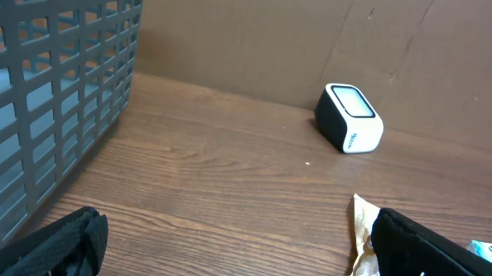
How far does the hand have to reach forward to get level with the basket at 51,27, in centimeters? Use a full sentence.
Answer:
The approach depth from the fingertips to the basket at 51,27 is about 11.8 cm.
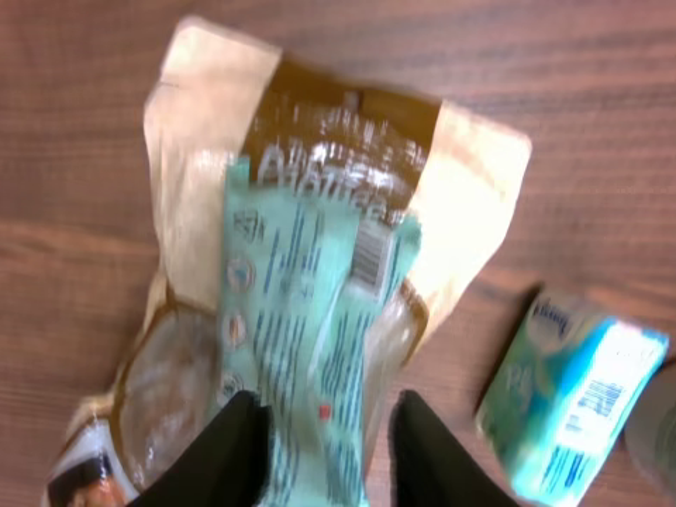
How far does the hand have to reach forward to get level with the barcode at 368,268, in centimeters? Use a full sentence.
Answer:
The approach depth from the fingertips to the barcode at 368,268 is about 7.5 cm.
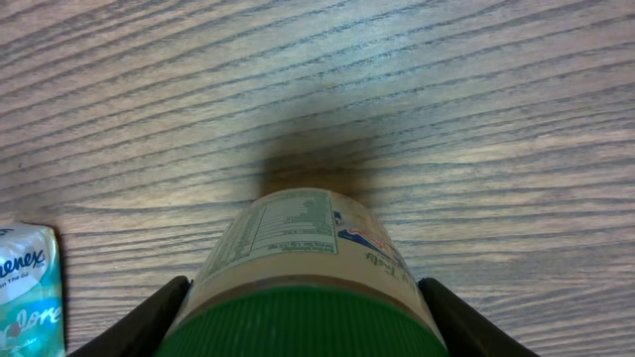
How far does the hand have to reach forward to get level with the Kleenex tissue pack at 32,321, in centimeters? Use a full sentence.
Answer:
The approach depth from the fingertips to the Kleenex tissue pack at 32,321 is about 3.6 cm.
